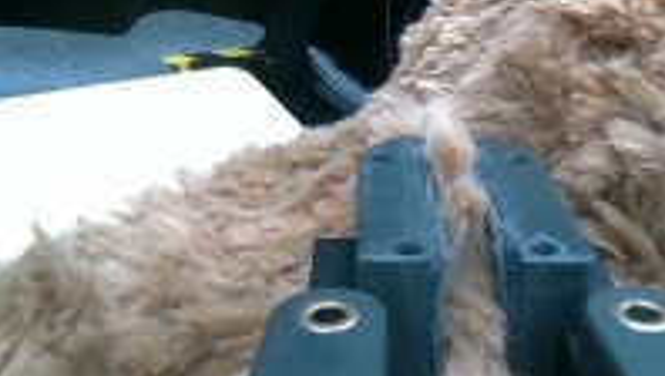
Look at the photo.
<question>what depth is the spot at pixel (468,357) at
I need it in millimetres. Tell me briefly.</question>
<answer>Maybe 77 millimetres.</answer>
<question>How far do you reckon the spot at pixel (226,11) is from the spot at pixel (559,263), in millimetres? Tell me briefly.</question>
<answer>Estimated: 1545 millimetres.</answer>
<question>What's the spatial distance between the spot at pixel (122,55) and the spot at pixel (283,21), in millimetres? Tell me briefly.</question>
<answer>approx 358 millimetres</answer>
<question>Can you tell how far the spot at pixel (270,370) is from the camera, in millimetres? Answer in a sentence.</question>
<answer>That's 64 millimetres.</answer>
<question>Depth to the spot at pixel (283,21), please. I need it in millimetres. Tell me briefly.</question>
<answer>Roughly 1604 millimetres.</answer>
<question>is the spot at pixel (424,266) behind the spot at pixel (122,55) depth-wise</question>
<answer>No</answer>
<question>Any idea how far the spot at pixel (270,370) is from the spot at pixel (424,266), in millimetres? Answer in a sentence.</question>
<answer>They're about 22 millimetres apart.</answer>
